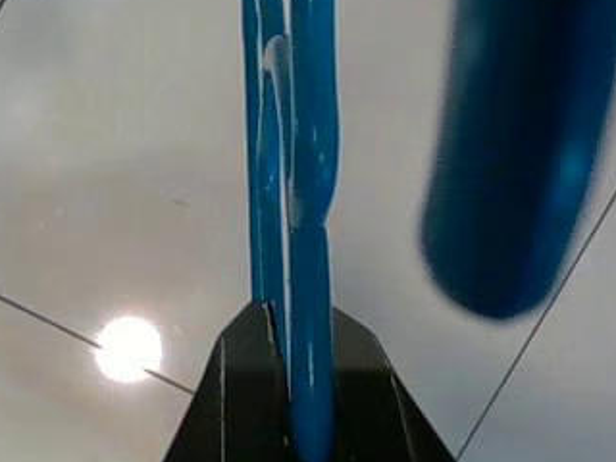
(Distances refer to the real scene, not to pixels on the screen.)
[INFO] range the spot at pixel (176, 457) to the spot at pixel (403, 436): 2.2 cm.
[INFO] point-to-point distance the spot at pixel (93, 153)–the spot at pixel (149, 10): 12.1 cm.
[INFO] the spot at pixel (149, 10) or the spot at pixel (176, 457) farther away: The spot at pixel (149, 10).
